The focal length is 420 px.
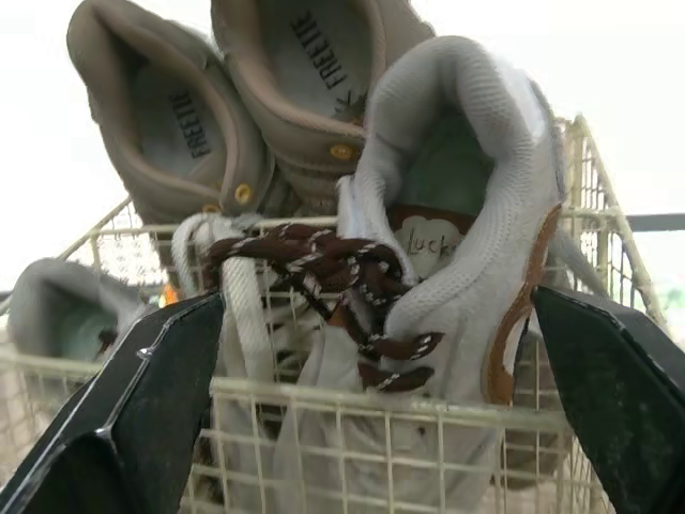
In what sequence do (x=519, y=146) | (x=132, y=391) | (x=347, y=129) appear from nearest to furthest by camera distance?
1. (x=132, y=391)
2. (x=519, y=146)
3. (x=347, y=129)

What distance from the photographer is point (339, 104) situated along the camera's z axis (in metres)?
0.189

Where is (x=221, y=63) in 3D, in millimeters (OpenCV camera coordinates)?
(-56, -91, 194)

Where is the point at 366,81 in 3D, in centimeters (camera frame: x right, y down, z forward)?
(1.1, -7.8, 18.5)

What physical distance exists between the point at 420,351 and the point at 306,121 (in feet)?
0.314

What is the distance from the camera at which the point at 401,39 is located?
153mm

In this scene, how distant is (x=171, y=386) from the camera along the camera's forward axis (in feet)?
0.235

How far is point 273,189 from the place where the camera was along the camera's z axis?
19.4 centimetres

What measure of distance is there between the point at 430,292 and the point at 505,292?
0.065 feet

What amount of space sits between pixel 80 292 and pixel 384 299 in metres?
0.128

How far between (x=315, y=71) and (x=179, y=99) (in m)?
0.069

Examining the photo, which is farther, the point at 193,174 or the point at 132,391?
the point at 193,174

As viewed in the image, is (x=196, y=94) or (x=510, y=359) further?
(x=196, y=94)

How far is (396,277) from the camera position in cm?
11.0

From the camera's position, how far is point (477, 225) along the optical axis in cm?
10.3

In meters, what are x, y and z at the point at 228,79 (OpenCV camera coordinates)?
(-0.052, -0.083, 0.192)

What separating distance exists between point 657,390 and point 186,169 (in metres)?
0.196

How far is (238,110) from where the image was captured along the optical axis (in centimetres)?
18.7

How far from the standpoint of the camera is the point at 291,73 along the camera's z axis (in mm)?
183

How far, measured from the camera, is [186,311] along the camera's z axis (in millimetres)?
82

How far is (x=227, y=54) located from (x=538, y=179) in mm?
136

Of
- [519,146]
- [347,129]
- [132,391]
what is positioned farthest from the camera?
[347,129]

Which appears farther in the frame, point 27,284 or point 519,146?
point 27,284
